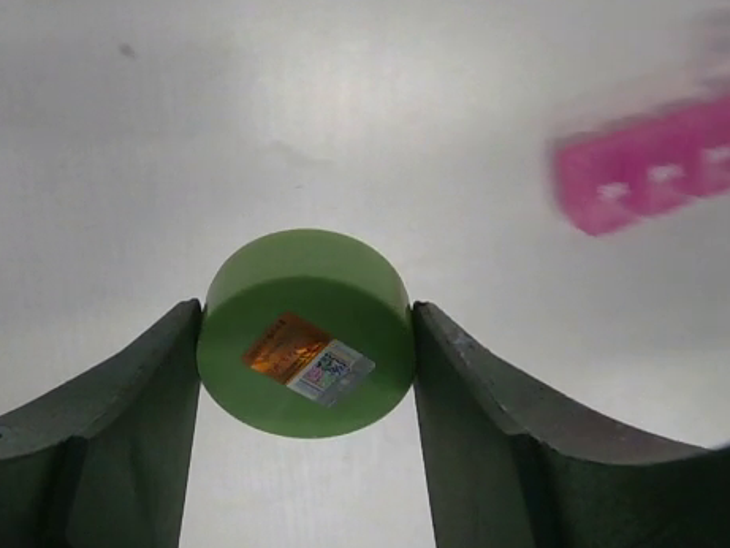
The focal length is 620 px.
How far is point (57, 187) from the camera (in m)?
0.241
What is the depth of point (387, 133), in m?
0.263
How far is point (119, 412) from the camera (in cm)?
8.4
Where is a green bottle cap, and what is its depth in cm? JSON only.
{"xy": [306, 336], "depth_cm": 13.4}
